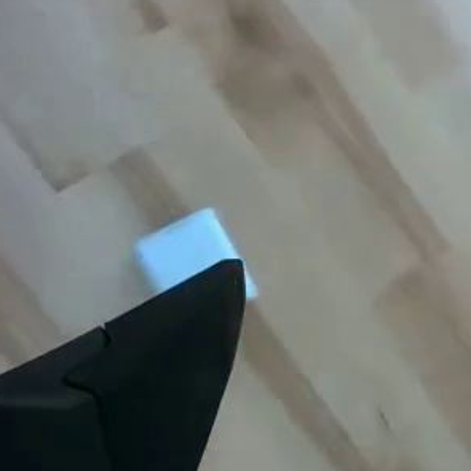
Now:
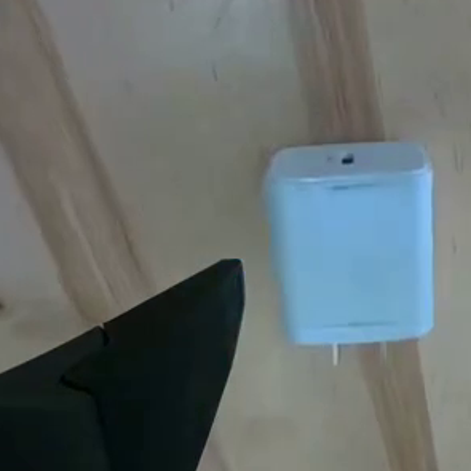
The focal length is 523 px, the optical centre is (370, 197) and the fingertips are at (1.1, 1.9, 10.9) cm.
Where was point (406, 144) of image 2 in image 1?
[204, 210]
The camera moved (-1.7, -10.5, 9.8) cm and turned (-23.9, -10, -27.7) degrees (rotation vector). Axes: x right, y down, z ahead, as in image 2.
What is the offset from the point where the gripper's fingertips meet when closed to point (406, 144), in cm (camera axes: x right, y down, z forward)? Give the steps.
In image 1: (204, 210)
Lens distortion: small
Corrected for the turn = (204, 210) rotated by (23.9, 10, 27.7) degrees = (354, -72)
Parallax in y = -72 - 144 = -216 px
Pixels from centre = -72 - 197 = -269 px
Depth = (focal length × move down - pixels from centre × move ahead) / parallax = (523 × (-10.5) - (-269) × 9.8) / (-216) = (-5491.5 - (-2636.2)) / (-216) = -2855.3 / (-216) = 13.2 cm
Right of the camera = (x - centre x) × depth / focal length = (406 - 370) × 13.2 / 523 = 0.9 cm
Down from the camera = (y - centre y) × depth / focal length = (144 - 197) × 13.2 / 523 = -1.3 cm
From the fingertips = (right, down, depth) - fingertips = (0.9, -1.3, 13.2) - (1.1, 1.9, 10.9) = (-0.2, -3.2, 2.3) cm
If I closed now, would that point be between the fingertips? no
